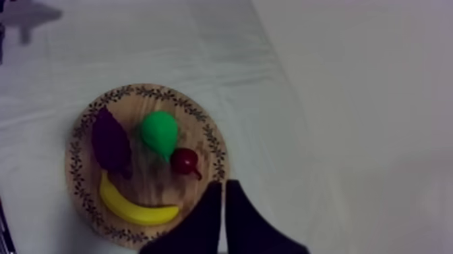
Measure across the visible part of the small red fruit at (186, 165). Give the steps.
Real size: about 4.4 cm
Edge pixels: (184, 174), (191, 150)
Size in pixels = sqrt((191 - 184)^2 + (174 - 150)^2) = 25 px
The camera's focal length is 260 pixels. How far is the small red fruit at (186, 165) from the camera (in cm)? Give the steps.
Distance = focal length * real size / size in pixels = 260 * 4.4 / 25 = 45.8 cm
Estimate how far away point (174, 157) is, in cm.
44.8
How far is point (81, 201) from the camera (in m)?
0.369
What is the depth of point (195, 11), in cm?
59.1
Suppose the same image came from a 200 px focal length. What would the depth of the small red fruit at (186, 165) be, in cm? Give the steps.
Distance = focal length * real size / size in pixels = 200 * 4.4 / 25 = 35.2 cm
